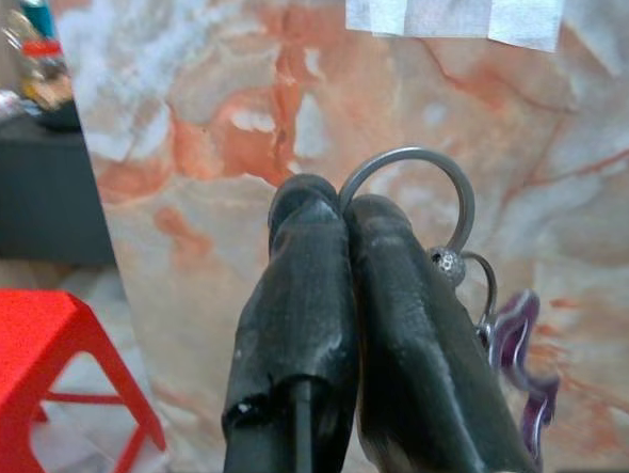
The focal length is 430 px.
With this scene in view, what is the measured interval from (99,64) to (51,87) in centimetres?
111.6

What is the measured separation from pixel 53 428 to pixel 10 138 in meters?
0.66

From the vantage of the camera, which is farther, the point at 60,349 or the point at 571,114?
the point at 60,349

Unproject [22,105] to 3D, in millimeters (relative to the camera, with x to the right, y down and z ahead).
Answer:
(-762, -343, 1129)

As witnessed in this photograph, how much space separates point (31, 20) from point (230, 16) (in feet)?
4.14

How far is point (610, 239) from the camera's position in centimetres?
26.0

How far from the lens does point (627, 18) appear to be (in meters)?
0.20

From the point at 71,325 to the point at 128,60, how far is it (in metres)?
0.58

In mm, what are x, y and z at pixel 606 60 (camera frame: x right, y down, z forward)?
(145, -88, 212)

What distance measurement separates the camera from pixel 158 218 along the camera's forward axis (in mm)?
271

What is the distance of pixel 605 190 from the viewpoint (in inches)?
9.64

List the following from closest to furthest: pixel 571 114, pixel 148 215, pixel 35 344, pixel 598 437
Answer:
pixel 571 114 < pixel 148 215 < pixel 598 437 < pixel 35 344

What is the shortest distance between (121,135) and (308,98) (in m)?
0.11

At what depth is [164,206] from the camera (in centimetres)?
26.7

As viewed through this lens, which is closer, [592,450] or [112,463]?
[592,450]

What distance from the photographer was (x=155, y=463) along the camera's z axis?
934 millimetres

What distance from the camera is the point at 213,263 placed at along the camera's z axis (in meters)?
0.28

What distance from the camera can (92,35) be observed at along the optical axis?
0.730 ft

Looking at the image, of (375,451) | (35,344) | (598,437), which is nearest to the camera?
(375,451)

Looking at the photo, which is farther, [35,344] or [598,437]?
[35,344]

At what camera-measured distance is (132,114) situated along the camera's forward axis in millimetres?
241

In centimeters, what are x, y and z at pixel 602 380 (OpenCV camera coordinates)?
(21.1, 10.5, 31.4)
